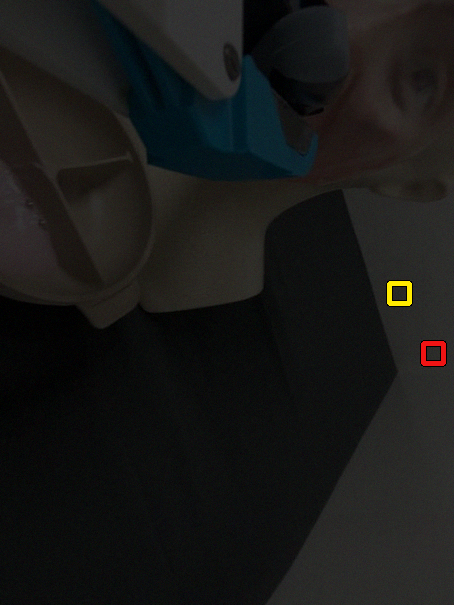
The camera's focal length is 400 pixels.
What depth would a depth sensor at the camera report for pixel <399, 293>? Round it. 36 inches
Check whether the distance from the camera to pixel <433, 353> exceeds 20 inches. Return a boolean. true
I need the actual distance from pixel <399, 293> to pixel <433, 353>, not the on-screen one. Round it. 6 inches
